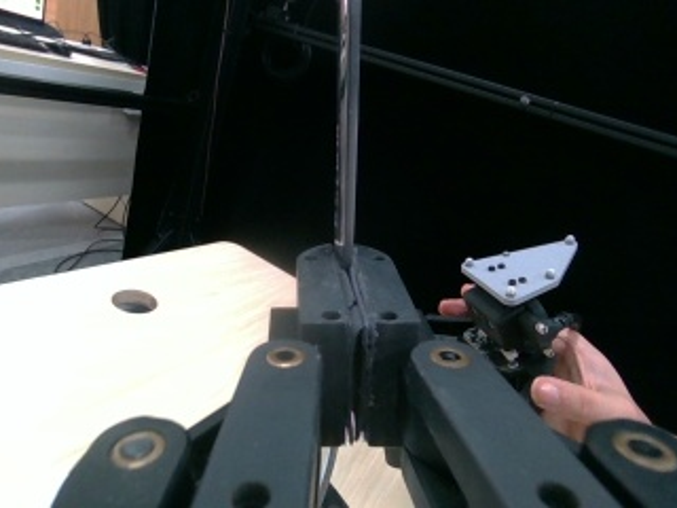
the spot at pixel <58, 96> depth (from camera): 0.986 m.
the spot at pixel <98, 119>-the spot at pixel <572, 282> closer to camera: The spot at pixel <572, 282>.
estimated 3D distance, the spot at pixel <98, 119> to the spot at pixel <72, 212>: 0.563 m.
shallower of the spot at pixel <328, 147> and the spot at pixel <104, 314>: The spot at pixel <104, 314>.
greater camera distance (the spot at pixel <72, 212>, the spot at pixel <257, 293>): The spot at pixel <72, 212>.
